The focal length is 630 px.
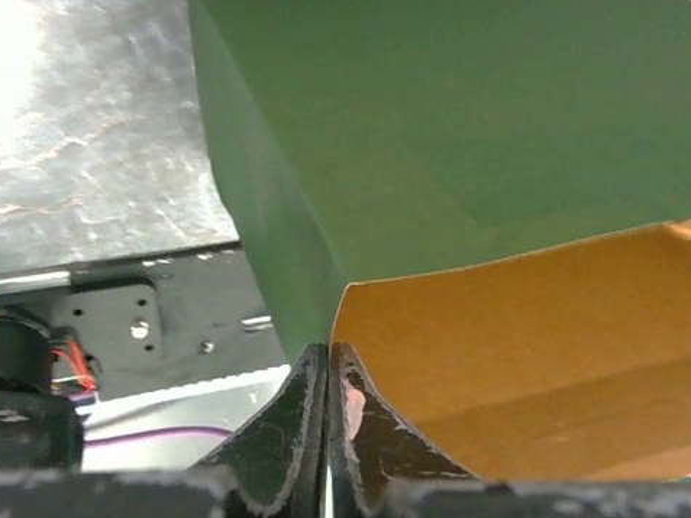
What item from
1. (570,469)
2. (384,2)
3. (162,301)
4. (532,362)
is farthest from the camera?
(162,301)

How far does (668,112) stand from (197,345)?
347 millimetres

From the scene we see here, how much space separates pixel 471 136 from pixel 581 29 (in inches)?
4.49

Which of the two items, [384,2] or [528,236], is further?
[384,2]

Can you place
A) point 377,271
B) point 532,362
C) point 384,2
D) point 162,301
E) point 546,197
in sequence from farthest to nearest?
point 162,301
point 384,2
point 532,362
point 546,197
point 377,271

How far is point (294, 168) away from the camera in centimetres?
16.8

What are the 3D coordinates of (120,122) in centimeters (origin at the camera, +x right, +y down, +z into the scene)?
(-12.7, -7.7, 35.4)

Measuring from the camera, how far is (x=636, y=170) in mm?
169

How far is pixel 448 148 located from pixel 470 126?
16mm

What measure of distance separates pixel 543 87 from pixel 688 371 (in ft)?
0.43

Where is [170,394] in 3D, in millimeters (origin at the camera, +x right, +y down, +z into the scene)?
(-134, 104, 474)

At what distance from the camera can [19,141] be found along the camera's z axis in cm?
34.0

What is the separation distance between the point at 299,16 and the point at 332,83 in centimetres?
7.3

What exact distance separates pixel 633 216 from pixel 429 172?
0.168 feet

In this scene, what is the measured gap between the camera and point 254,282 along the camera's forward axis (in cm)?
44.4

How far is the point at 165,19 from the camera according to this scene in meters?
0.33

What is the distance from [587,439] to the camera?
224 mm

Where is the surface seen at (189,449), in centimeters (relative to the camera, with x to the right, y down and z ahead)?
(-13.0, 15.8, 51.4)

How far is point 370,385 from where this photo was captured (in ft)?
0.36

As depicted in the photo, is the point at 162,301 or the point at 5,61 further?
the point at 162,301

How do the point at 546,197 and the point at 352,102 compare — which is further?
the point at 352,102

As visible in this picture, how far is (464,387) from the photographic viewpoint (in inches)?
9.75

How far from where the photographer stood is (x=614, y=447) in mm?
221
